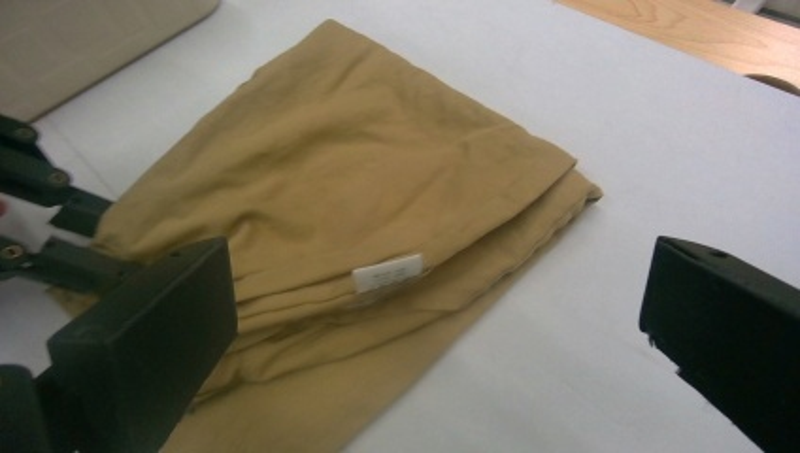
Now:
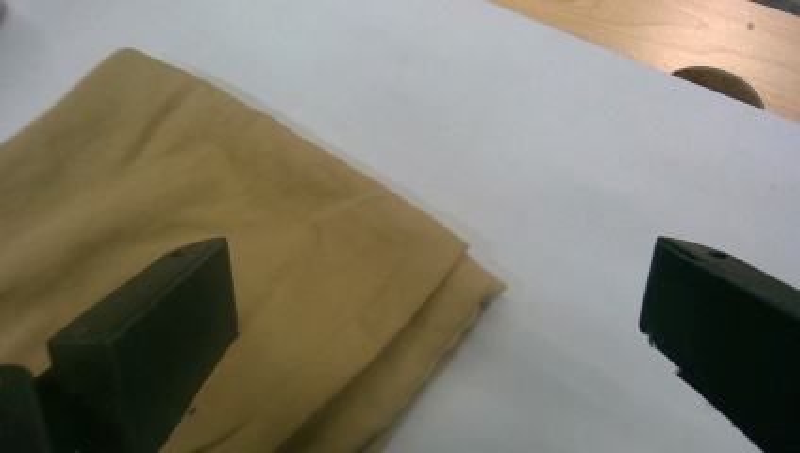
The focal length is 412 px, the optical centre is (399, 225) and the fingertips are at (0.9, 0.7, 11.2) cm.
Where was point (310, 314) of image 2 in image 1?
[461, 195]
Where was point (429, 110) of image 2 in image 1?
[540, 83]
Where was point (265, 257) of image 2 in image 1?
[424, 162]
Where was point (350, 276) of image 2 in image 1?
[490, 174]
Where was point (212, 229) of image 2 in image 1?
[385, 142]
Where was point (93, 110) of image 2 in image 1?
[316, 53]
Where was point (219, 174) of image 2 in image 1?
[392, 106]
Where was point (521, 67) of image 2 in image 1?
[613, 60]
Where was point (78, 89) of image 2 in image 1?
[305, 40]
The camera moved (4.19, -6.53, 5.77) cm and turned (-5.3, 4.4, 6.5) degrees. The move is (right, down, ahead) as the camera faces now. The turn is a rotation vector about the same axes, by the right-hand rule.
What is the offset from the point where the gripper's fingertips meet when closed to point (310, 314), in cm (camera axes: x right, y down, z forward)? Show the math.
In image 1: (461, 195)
Lens distortion: small
With the camera's turn undone = (461, 195) rotated by (5.3, -4.4, -6.5) degrees = (424, 152)
Parallax in y = 152 - 314 = -162 px
Pixels from centre = 152 - 225 = -73 px
Depth = (focal length * move down - pixels from centre * move ahead) / parallax = (412 * (-6.53) - (-73) * 5.77) / (-162) = (-2690.36 - (-421.21)) / (-162) = -2269.15 / (-162) = 14.0 cm
Right of the camera = (x - centre x) * depth / focal length = (310 - 399) * 14.0 / 412 = -3.0 cm
Down from the camera = (y - centre y) * depth / focal length = (314 - 225) * 14.0 / 412 = 3.0 cm
Offset = (right, down, depth) - fingertips = (-3.0, 3.0, 14.0) - (0.9, 0.7, 11.2) = (-3.9, 2.3, 2.8) cm
Would the fingertips close on that exact spot? no
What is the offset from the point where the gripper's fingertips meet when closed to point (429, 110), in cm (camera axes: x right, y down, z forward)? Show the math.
In image 1: (540, 83)
Lens distortion: small
With the camera's turn undone = (540, 83) rotated by (5.3, -4.4, -6.5) degrees = (491, 29)
Parallax in y = 29 - 110 = -81 px
Pixels from centre = 29 - 225 = -196 px
Depth = (focal length * move down - pixels from centre * move ahead) / parallax = (412 * (-6.53) - (-196) * 5.77) / (-81) = (-2690.36 - (-1130.92)) / (-81) = -1559.44 / (-81) = 19.3 cm
Right of the camera = (x - centre x) * depth / focal length = (429 - 399) * 19.3 / 412 = 1.4 cm
Down from the camera = (y - centre y) * depth / focal length = (110 - 225) * 19.3 / 412 = -5.4 cm
Offset = (right, down, depth) - fingertips = (1.4, -5.4, 19.3) - (0.9, 0.7, 11.2) = (0.5, -6.1, 8.1) cm
Would the fingertips close on that exact spot? no
